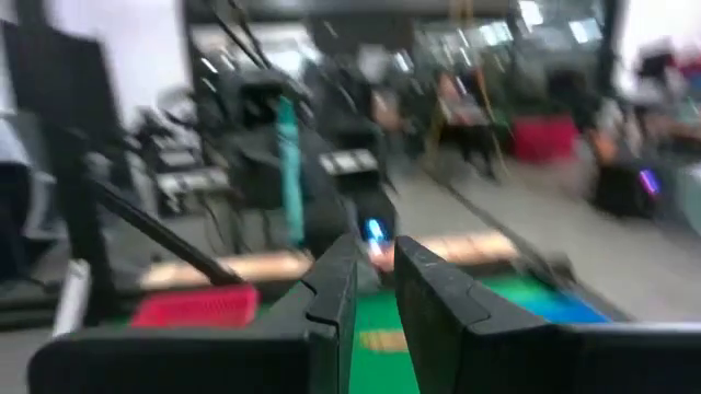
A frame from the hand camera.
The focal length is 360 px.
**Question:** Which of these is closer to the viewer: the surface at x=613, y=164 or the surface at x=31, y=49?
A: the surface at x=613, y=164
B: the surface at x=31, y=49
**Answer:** B

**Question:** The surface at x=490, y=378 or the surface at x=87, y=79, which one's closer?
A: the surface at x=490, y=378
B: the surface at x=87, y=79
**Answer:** A

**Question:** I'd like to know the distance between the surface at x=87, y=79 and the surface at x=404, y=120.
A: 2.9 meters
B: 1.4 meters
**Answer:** A

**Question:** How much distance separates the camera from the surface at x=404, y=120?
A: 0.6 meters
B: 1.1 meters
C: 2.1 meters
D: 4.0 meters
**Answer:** D

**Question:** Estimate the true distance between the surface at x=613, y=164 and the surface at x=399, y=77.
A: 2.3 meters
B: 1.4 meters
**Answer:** A

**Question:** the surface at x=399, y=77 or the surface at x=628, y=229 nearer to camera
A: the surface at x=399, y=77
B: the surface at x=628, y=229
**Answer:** B

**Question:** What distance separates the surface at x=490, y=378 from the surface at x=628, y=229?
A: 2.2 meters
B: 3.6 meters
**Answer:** B

